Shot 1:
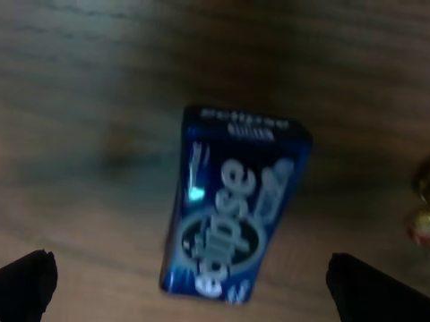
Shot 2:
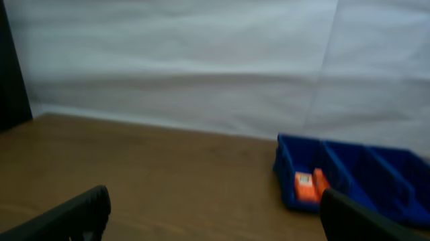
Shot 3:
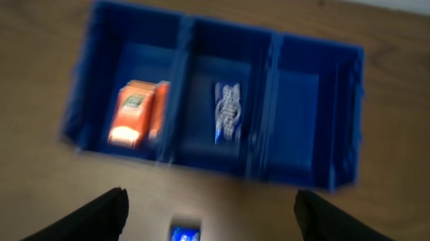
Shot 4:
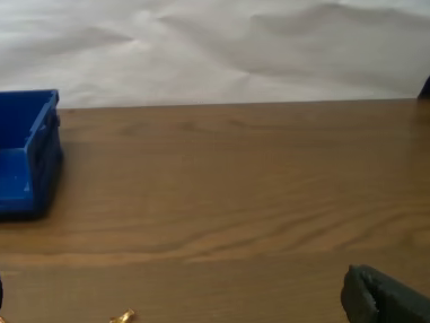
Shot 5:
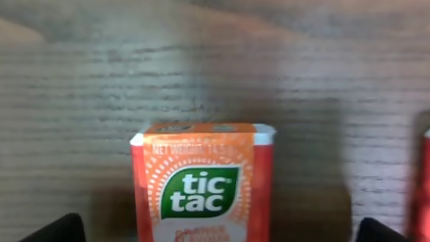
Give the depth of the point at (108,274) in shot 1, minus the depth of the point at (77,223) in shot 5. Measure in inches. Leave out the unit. 2.1
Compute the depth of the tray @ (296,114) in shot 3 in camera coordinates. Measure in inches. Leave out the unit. 12.3
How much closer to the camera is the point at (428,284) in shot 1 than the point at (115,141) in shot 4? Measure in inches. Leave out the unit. 13.8
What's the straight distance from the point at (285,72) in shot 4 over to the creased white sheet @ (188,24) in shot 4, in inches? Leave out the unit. 7.2
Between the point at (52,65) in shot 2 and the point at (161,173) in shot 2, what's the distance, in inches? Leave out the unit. 18.4
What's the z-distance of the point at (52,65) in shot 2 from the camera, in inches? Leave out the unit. 24.2
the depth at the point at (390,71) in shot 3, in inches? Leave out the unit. 13.4
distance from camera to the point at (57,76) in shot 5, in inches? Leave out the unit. 3.8
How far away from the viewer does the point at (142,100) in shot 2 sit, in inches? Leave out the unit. 24.8
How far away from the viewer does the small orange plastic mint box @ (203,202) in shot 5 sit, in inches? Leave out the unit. 3.3
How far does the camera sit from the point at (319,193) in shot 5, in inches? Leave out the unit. 3.9
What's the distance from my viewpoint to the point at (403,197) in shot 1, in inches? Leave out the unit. 4.8
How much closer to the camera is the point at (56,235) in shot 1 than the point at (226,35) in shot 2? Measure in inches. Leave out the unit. 16.1
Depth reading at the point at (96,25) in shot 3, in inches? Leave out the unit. 9.0
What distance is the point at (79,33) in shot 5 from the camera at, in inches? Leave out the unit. 3.7
